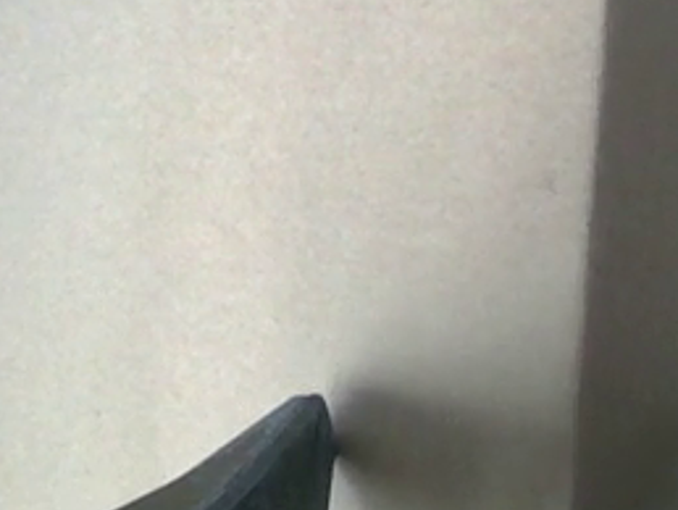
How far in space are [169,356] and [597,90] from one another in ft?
0.308

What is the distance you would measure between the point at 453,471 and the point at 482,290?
0.083 feet

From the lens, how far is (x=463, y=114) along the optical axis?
0.465 feet

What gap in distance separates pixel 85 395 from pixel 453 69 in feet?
0.337

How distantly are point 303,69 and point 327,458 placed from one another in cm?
6.0

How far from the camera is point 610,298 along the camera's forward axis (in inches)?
5.12

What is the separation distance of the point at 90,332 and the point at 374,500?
78mm

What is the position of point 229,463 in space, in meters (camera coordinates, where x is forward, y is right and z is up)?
(0.119, -0.012, -0.024)

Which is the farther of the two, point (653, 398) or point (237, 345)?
point (237, 345)

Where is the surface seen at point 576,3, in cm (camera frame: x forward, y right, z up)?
(13.0, 3.0, 3.2)

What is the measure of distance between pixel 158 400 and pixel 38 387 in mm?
41

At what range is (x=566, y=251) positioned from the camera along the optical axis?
0.129 meters

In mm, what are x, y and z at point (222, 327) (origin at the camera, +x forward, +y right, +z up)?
(177, -19, -12)

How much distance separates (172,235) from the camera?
188 millimetres

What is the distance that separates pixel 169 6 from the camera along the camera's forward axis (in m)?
0.191

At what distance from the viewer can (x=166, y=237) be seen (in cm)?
18.9

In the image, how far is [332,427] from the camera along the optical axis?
0.514ft

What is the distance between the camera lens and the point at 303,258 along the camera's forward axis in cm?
16.3

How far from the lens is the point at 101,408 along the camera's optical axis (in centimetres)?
20.2
